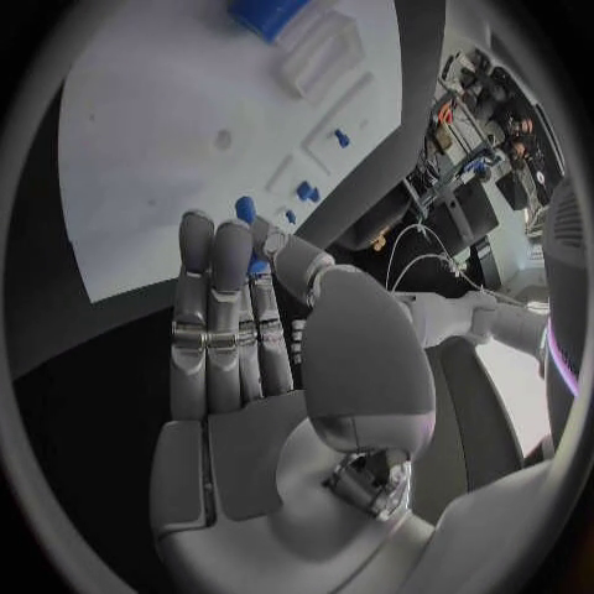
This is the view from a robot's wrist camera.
From where the picture was taken, the spot at <317, 110> is about 13.7cm away.
From where the picture was taken, the spot at <175, 171> is about 10.0cm away.
From where the picture was taken, the spot at <236, 150> is about 12.6cm away.
From where the picture was taken, the spot at <178, 187> is about 11.4cm away.
From where the picture was taken, the spot at <155, 183> is about 9.4cm away.
From where the picture was taken, the spot at <235, 146> is about 12.1cm away.
The z-distance from the camera to the spot at <406, 198> is 106.1cm.
